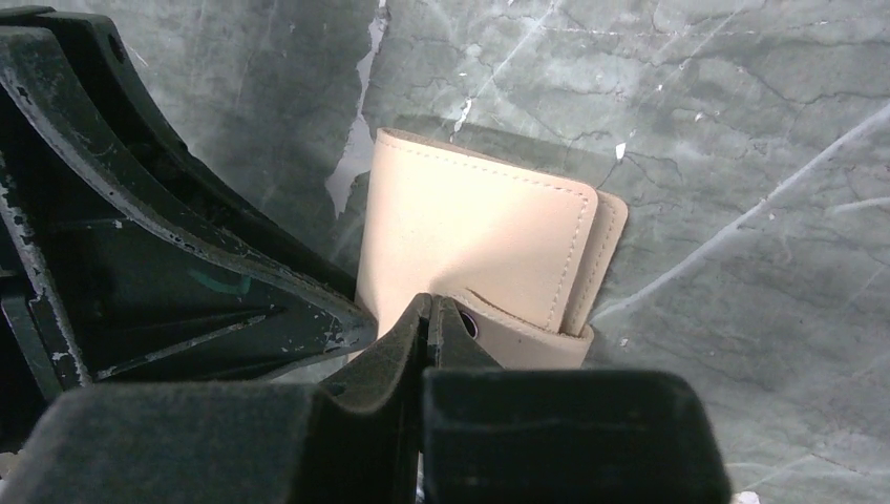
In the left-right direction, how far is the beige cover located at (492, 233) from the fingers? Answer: right by 0.7 in
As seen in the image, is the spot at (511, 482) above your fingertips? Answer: no
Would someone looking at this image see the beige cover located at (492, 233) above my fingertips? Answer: yes
